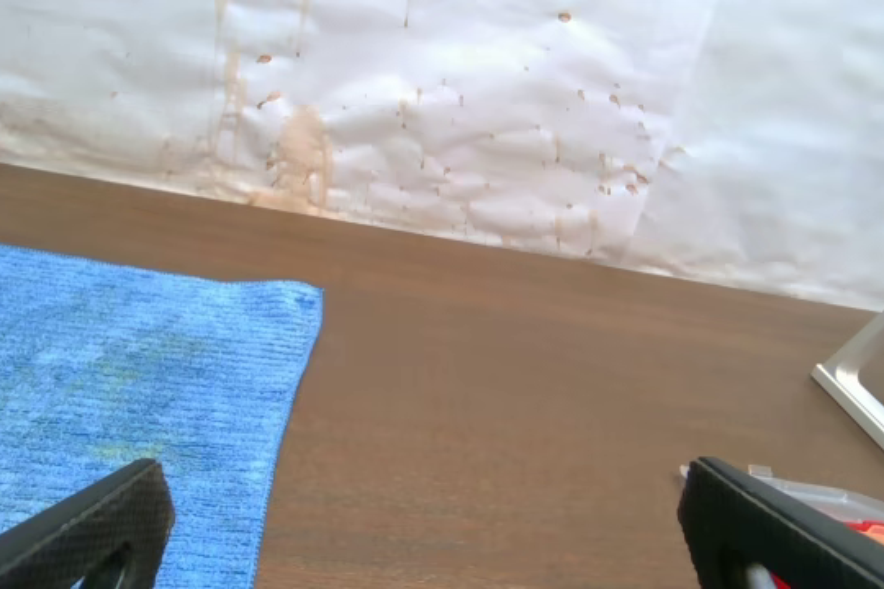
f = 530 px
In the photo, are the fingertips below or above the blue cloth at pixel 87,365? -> Below
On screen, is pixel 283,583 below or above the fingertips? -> Below
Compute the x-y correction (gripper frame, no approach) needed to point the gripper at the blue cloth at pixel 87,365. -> Left: 0.224 meters, then down: 0.119 meters
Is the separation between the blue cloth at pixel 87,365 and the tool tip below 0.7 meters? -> Yes
